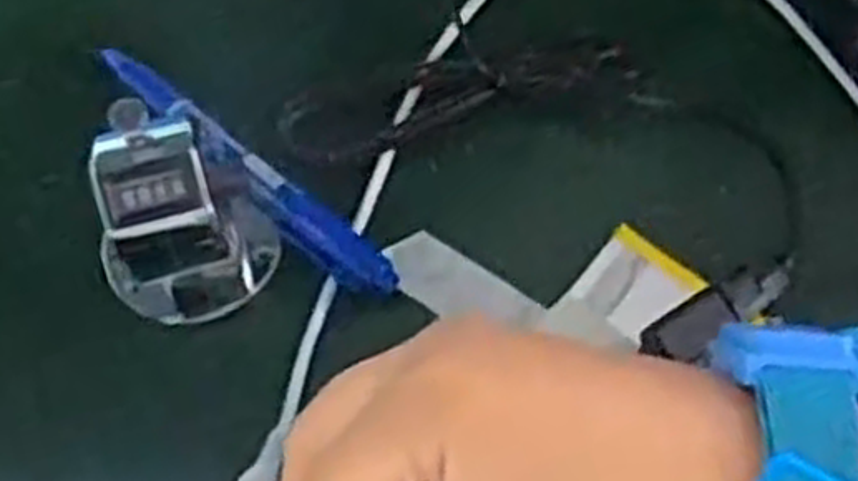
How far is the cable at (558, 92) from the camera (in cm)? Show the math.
Edges: (345, 85), (768, 314)
Physical size across the view ~ 14.9 cm
Size in pixels = sqrt((768 - 345)**2 + (314 - 85)**2) = 481 px
Focal length ~ 1220 px
Distance from the camera = focal length * physical size / size in pixels = 1220 * 14.9 / 481 = 37.8 cm
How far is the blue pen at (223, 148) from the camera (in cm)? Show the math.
Edges: (99, 51), (394, 294)
Physical size across the view ~ 12.0 cm
Size in pixels = sqrt((394 - 99)**2 + (294 - 51)**2) = 382 px
Distance from the camera = focal length * physical size / size in pixels = 1220 * 12.0 / 382 = 38.3 cm
